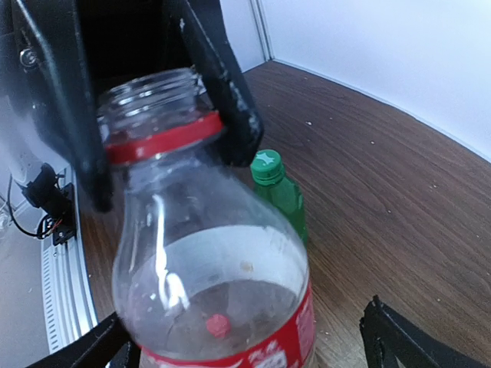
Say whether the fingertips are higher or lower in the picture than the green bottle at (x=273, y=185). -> Lower.
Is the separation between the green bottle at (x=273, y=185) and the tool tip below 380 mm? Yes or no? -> Yes.
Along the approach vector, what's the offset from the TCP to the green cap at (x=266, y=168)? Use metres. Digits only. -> 0.156
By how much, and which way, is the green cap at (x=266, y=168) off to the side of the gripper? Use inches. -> 0.5 to the right
